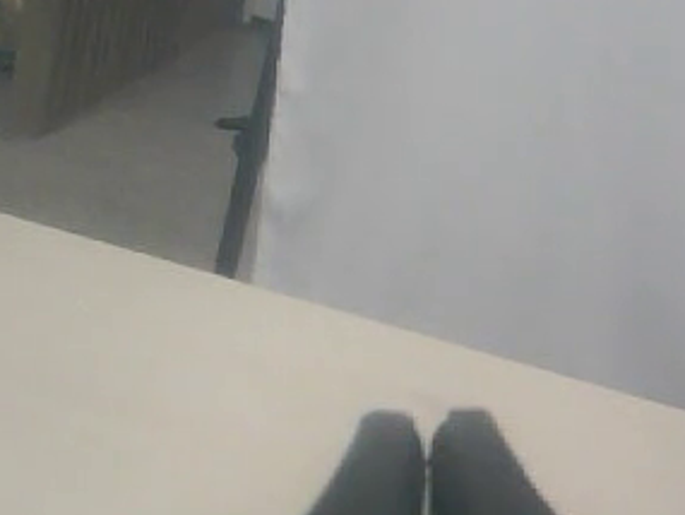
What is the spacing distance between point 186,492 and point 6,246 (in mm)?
230

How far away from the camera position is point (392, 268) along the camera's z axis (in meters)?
0.95

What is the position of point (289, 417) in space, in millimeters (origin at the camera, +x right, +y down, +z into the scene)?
(-25, 76, 570)

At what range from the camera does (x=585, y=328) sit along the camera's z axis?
93.3 centimetres

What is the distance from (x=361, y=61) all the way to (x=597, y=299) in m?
0.26

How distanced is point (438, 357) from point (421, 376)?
0.089 feet

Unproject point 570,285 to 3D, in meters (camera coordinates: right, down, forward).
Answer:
(0.180, 0.022, 0.925)

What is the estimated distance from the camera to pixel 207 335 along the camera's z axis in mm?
626

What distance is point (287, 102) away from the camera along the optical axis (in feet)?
3.05

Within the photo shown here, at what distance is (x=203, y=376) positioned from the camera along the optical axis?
0.59 m

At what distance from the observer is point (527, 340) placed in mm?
951

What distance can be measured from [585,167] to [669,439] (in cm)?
31.0

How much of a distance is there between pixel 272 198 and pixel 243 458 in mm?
438

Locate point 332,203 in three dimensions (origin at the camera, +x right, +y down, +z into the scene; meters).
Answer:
(-0.008, -0.043, 0.943)

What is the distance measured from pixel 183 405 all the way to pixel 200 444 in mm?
30

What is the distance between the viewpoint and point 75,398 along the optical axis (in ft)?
1.80

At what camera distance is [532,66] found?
0.88m

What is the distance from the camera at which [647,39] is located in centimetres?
86.1
